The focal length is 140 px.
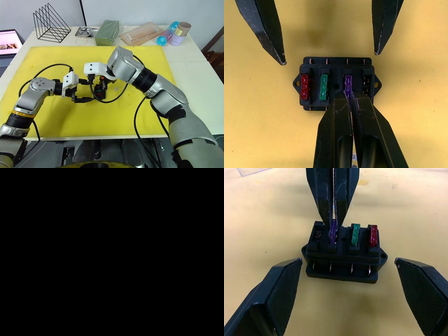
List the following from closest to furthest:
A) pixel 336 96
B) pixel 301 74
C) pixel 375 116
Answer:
pixel 375 116, pixel 336 96, pixel 301 74

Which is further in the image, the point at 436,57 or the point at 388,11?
the point at 436,57

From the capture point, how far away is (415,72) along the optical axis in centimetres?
13.9

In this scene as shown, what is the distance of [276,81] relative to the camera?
0.140 meters

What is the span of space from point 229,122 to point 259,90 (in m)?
0.048

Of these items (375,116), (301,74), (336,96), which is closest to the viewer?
(375,116)

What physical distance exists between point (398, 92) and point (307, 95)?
3.56 inches

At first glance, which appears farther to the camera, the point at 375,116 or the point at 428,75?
the point at 428,75

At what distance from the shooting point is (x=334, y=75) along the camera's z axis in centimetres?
12.3

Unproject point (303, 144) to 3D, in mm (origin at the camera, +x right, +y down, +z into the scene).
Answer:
(-33, 64, 142)

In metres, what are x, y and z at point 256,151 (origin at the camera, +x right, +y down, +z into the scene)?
(-0.084, 0.073, 0.144)

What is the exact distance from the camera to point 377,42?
99 millimetres

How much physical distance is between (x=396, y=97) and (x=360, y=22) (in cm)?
8.5

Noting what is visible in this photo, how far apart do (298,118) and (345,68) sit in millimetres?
72

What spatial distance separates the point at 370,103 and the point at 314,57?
3.01 inches

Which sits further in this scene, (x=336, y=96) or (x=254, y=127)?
(x=254, y=127)

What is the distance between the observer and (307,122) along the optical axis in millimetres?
141

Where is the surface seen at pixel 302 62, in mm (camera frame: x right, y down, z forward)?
(-34, -21, 141)

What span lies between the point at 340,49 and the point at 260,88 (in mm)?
92

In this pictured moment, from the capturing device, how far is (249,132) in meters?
0.144

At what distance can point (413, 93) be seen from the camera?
5.51 inches

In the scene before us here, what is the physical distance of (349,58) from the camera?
0.131 metres

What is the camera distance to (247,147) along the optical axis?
0.144 meters
